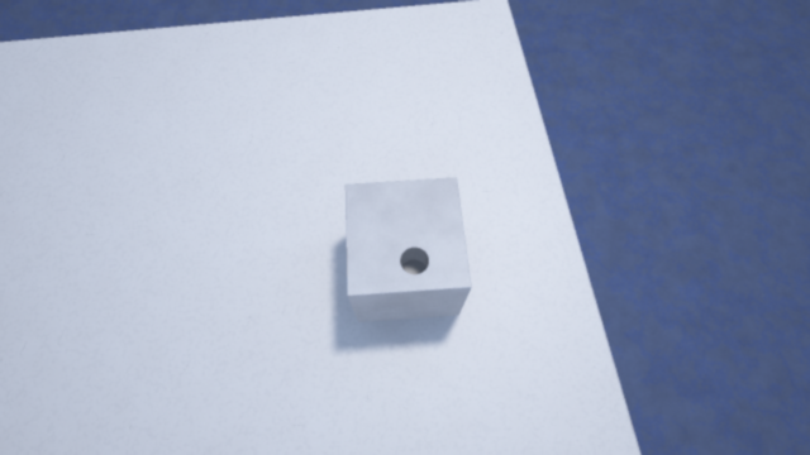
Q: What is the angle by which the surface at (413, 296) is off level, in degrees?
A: about 89°
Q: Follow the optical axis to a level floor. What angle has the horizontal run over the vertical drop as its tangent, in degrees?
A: about 24°
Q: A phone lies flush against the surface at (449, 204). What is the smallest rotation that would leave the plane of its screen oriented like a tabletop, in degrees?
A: about 0°
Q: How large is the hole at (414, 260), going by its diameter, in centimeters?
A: about 2.0 cm
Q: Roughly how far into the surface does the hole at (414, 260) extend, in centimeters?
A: about 2.5 cm
